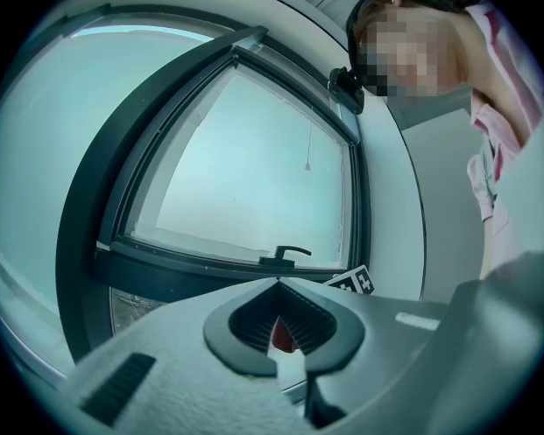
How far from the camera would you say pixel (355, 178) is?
about 0.632 m

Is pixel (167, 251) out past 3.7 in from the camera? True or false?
true

